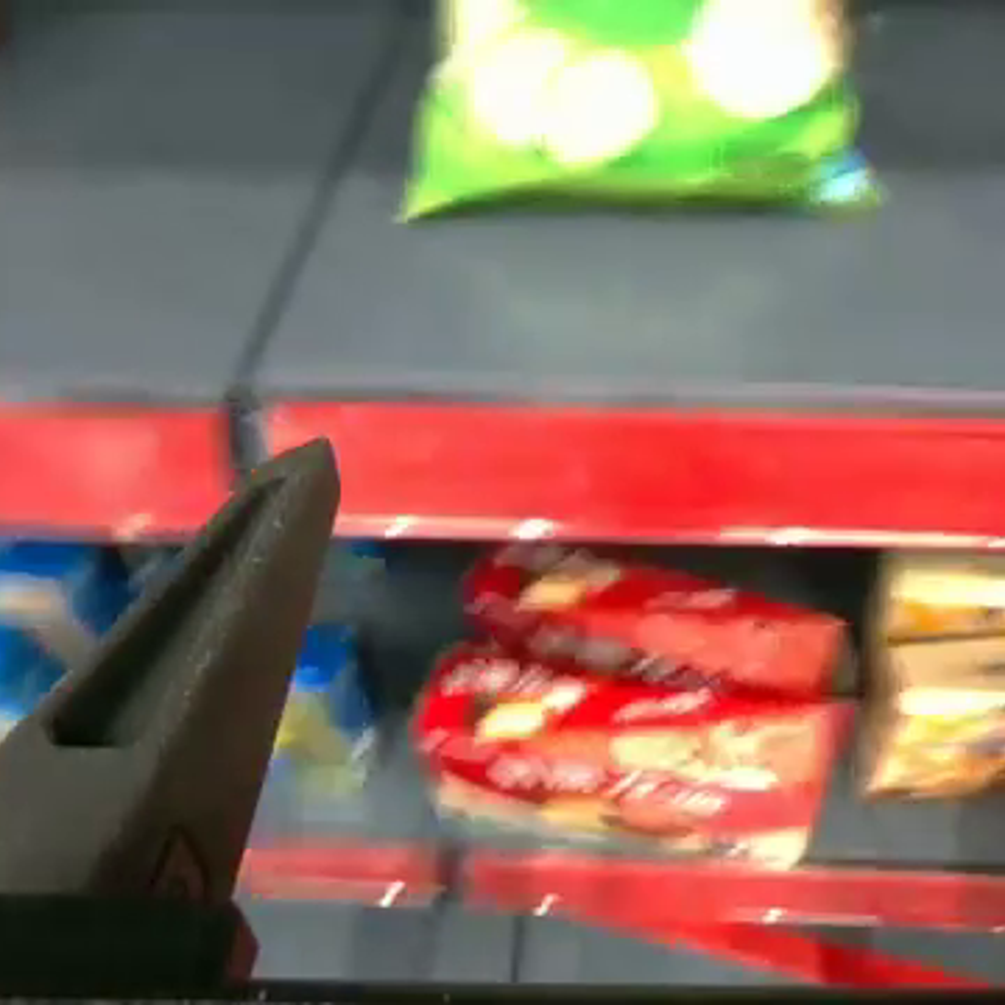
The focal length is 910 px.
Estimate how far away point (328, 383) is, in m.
0.284
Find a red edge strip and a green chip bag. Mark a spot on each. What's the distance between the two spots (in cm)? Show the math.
Red edge strip: at (101, 470), depth ≈ 28.0 cm
Green chip bag: at (604, 99), depth ≈ 30.6 cm
Offset across the image ≈ 20.0 cm
Depth offset = 30.6 − 28.0 = 2.6 cm
Distance = √(offset across the image² + depth offset²) = √(20.0² + 2.6²) = 20.2 cm
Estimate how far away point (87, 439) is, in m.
0.276
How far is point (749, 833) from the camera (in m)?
0.545
